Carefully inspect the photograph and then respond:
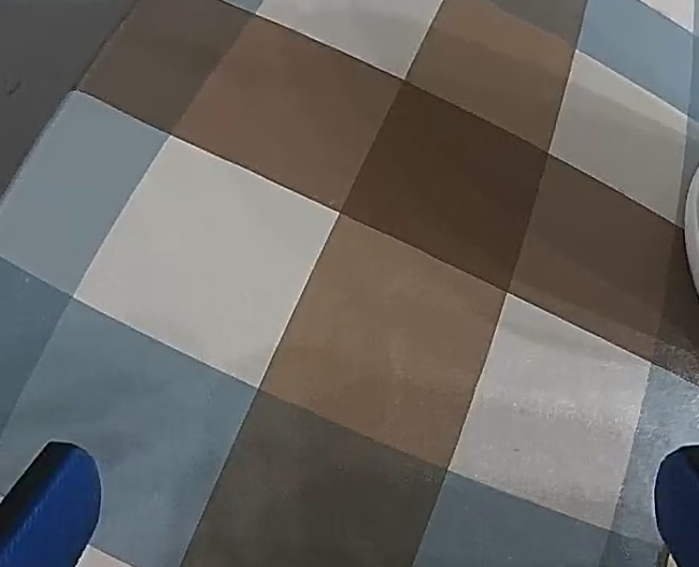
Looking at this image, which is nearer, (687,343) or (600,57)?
(687,343)

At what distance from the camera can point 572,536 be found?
198mm

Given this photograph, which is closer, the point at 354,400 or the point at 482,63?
the point at 354,400

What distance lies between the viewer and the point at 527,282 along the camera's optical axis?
0.737 ft

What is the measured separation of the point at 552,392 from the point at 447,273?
0.176 feet

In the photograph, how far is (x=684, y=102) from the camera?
278 mm

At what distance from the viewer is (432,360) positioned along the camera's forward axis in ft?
0.68

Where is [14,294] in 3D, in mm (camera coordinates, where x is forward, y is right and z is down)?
(185, -102, 4)

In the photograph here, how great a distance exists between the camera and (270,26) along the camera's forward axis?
23.8 centimetres

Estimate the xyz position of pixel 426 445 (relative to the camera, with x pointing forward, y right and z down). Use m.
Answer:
(0.198, 0.023, 0.050)

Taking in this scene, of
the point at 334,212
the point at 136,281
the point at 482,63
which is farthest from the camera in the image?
the point at 482,63

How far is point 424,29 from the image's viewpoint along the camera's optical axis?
25.4cm

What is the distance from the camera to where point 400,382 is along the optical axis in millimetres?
203

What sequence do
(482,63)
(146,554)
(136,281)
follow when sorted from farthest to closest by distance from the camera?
1. (482,63)
2. (136,281)
3. (146,554)

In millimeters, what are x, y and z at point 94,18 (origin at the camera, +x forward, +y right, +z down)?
(623, -271, -277)

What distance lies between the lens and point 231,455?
18.5 cm

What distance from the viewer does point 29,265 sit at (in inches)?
7.45

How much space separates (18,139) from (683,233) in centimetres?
56.2

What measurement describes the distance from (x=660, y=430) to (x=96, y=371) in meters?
0.19

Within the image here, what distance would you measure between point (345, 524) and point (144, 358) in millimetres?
76

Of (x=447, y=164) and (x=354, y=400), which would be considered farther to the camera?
(x=447, y=164)

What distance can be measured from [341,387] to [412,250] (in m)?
0.05

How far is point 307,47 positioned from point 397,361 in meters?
0.12
